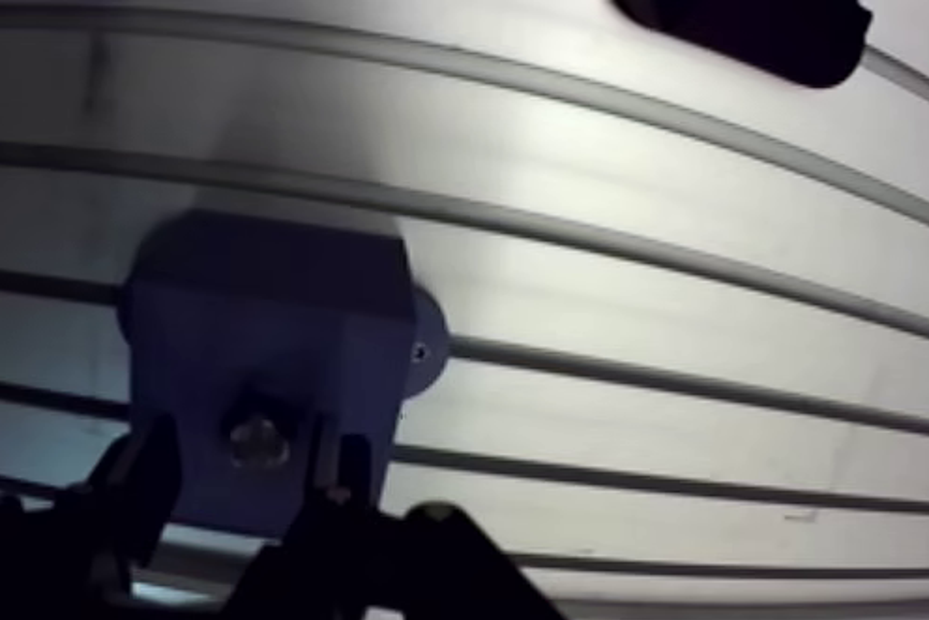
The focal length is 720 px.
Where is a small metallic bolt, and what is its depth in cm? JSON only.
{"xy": [255, 439], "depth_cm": 18.6}
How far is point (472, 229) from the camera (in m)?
0.24
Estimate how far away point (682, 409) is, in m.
0.28
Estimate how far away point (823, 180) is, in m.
0.23
